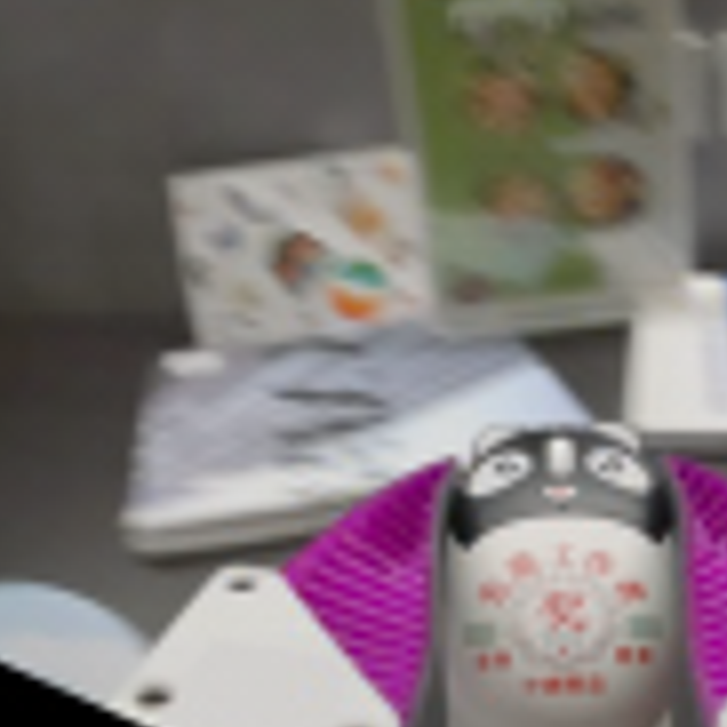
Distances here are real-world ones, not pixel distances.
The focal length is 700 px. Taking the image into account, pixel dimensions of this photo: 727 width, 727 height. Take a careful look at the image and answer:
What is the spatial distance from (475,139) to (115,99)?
13.88 inches

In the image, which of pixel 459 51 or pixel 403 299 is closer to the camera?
pixel 459 51

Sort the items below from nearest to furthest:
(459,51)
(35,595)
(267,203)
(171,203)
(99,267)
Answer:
(35,595)
(459,51)
(267,203)
(171,203)
(99,267)

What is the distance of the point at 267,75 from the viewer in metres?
0.572

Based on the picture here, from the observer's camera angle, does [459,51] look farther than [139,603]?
Yes

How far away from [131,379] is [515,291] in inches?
13.61

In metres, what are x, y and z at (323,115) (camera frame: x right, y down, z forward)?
(-0.040, -0.210, 0.582)

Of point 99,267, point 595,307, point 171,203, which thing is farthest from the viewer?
point 99,267

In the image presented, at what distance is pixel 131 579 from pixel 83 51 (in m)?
0.471

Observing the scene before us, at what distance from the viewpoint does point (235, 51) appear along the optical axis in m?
0.565

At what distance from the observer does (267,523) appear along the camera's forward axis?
0.414 m

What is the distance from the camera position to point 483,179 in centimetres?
51.3

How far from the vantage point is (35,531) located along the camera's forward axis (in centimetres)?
43.9

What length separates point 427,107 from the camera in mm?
492

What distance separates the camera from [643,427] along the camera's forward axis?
16.44 inches

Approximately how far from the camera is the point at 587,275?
53.8 cm

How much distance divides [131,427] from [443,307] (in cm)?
27.7

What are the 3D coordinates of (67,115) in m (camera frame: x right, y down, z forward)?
(-0.308, -0.220, 0.622)

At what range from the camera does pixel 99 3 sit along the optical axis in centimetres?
56.2

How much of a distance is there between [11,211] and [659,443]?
0.671 meters

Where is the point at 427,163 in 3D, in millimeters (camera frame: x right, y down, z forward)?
(46, -151, 515)

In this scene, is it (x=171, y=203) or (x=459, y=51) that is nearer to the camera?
(x=459, y=51)

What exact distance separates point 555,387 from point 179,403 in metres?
0.284
